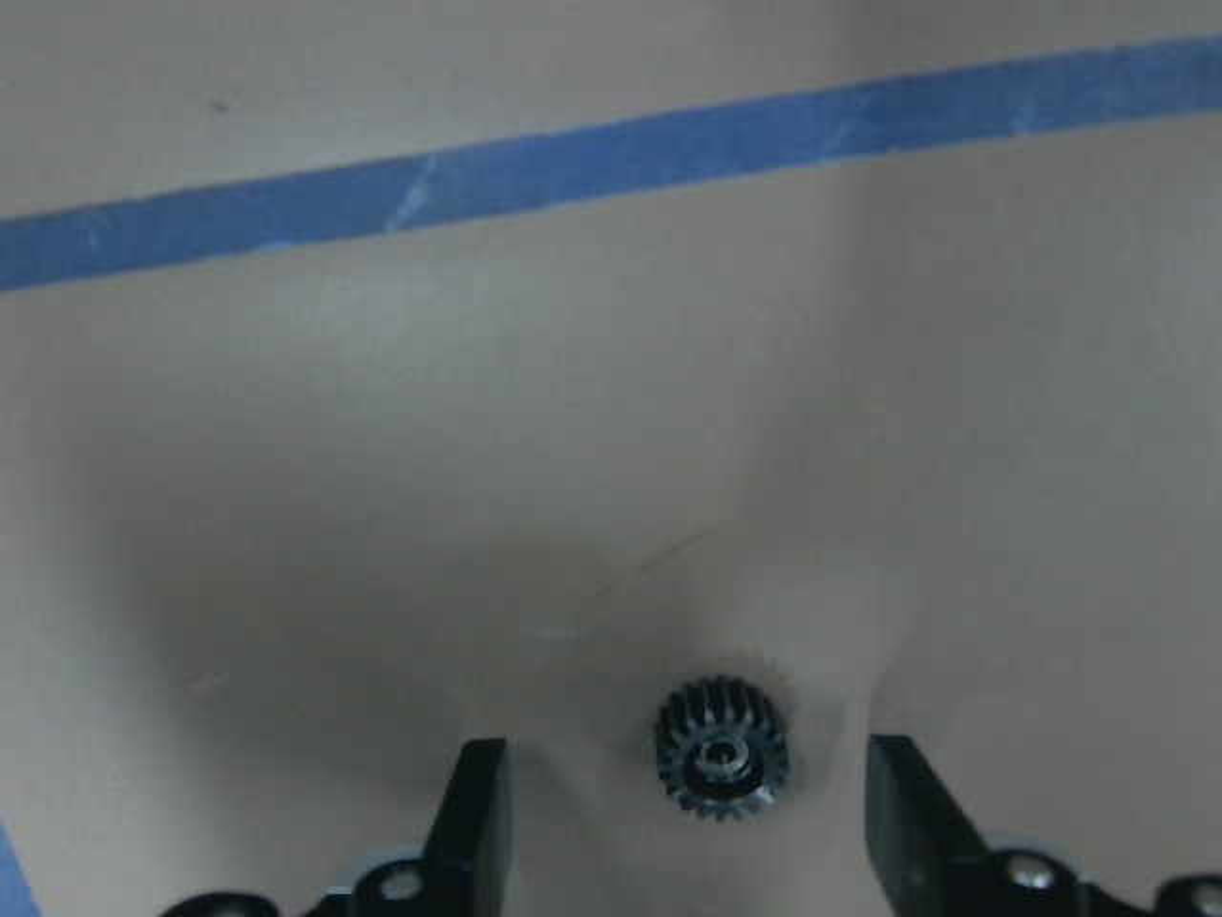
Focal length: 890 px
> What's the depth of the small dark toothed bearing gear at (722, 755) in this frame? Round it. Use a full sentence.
From the viewpoint of this photo, the small dark toothed bearing gear at (722, 755) is 0.15 m away.
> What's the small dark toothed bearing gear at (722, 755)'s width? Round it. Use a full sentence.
Width-wise, the small dark toothed bearing gear at (722, 755) comes in at 0.02 m.
